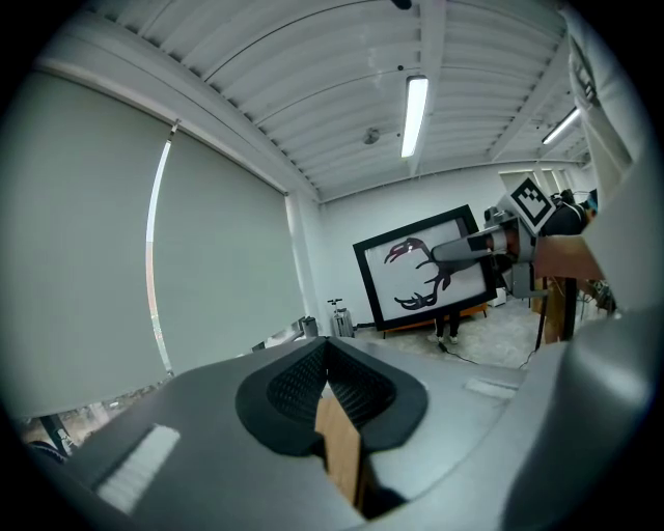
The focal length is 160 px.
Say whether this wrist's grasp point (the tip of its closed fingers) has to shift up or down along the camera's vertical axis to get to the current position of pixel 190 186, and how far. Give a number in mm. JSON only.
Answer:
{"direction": "up", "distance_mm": 647}

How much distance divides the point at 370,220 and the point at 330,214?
0.852 m

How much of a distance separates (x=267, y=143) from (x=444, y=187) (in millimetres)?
3173

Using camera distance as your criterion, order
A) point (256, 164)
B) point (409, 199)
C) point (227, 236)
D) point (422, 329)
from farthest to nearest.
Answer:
point (409, 199)
point (422, 329)
point (256, 164)
point (227, 236)

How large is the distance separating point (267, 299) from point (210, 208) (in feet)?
3.298

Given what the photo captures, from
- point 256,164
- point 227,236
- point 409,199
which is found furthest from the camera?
point 409,199

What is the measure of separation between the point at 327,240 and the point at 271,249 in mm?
1598

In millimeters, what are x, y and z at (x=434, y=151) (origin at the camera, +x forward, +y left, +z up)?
(2128, -1889, 1971)

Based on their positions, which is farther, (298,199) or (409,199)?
(409,199)

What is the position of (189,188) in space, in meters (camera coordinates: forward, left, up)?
(0.901, 1.065, 0.571)

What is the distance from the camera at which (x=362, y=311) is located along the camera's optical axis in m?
2.983

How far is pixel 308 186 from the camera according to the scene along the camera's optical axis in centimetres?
257.4

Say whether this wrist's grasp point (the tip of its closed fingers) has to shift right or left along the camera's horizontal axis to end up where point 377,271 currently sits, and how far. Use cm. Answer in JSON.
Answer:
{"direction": "right", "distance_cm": 6.6}

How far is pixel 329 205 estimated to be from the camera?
10.585 ft

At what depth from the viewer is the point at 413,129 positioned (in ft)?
4.215

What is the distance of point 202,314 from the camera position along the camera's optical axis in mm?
883

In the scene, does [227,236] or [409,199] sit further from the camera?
[409,199]

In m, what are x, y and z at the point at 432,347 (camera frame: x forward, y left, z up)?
(1.638, -1.327, -1.095)

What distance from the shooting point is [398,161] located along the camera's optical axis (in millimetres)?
2390

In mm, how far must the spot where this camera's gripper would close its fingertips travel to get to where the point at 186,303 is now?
1165

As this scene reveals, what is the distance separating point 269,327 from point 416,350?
6.009ft

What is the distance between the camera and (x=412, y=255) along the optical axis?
0.206 m

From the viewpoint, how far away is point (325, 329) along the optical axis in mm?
2202

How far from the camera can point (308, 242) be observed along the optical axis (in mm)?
2337

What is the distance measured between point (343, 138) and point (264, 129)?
1.033 meters

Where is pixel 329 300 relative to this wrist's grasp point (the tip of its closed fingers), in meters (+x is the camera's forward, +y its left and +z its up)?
(2.507, -0.015, -0.593)

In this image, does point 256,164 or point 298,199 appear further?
point 298,199
